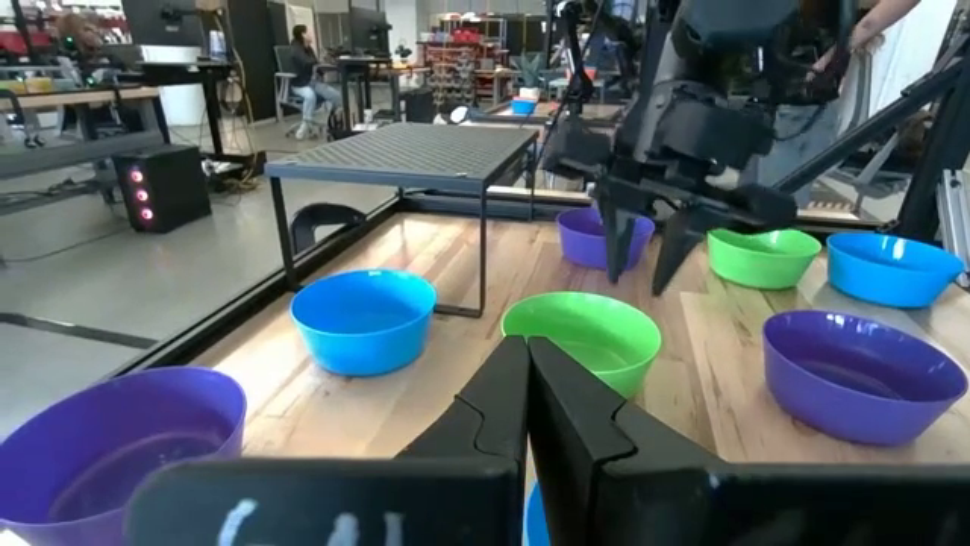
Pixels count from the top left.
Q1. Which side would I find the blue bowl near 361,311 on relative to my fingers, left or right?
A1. Left

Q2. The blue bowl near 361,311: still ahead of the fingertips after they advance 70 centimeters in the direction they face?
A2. No

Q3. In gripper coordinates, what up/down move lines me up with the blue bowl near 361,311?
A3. Down by 13.2 centimeters

